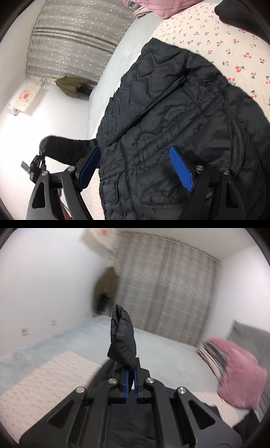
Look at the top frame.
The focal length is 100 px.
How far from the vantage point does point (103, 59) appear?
6.965 feet

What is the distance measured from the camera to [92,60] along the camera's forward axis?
2057 mm

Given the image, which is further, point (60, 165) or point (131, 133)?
point (60, 165)

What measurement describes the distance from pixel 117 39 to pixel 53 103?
6.657 ft

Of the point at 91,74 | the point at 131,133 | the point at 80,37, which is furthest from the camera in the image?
the point at 91,74

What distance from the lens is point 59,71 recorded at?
1922 millimetres

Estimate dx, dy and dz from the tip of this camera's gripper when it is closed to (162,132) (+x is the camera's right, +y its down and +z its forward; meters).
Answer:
(0.050, -0.009, 0.061)

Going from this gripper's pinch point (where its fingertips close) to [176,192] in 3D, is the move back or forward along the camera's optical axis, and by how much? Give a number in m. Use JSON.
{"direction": "back", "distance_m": 0.023}

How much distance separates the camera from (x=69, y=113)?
6.032 ft

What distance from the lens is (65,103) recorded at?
190.8 centimetres

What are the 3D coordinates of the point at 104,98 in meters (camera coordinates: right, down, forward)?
(-0.233, -0.142, 0.768)

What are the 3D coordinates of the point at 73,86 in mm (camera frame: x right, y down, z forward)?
(-1386, -689, 1996)

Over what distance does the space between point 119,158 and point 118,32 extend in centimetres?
250.1

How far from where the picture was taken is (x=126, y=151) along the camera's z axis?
277 millimetres

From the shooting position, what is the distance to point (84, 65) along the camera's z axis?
2081mm

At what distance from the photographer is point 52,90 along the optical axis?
1.89 metres

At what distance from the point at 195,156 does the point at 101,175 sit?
1.415ft

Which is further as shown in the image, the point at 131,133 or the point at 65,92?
the point at 65,92

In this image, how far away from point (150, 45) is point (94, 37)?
93.24 inches

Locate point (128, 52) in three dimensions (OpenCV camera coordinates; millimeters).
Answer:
(-39, -423, 578)

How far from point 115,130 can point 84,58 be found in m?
2.45

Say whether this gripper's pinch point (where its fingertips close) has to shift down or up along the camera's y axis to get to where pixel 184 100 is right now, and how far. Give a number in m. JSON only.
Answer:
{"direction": "up", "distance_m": 0.064}

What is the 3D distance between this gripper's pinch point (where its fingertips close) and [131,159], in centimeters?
13.7

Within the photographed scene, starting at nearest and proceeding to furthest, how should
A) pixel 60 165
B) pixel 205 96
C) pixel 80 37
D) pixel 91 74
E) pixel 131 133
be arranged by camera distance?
pixel 205 96, pixel 131 133, pixel 60 165, pixel 80 37, pixel 91 74

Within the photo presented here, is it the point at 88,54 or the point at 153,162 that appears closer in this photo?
the point at 153,162

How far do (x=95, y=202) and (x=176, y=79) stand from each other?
33.37 inches

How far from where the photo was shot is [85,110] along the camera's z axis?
2108mm
